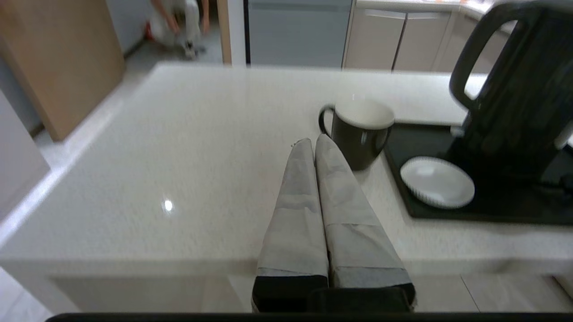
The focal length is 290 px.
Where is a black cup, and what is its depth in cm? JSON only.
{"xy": [359, 132], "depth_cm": 41.1}
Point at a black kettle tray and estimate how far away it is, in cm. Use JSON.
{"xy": [421, 143], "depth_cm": 54.0}
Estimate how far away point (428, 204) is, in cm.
42.1
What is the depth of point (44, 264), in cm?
34.1
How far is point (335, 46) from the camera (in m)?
1.78
